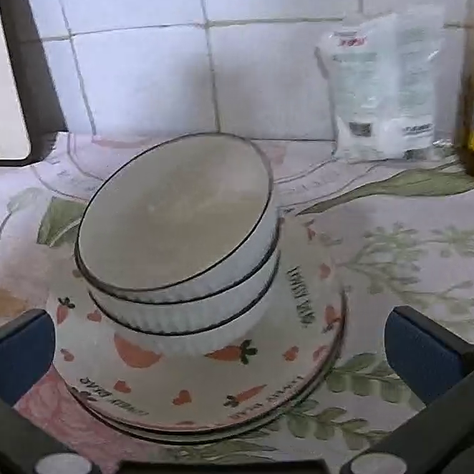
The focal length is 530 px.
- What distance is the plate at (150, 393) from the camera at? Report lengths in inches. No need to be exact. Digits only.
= 12
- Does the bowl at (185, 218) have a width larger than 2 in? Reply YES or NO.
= YES
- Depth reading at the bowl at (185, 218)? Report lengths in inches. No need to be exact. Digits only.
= 12
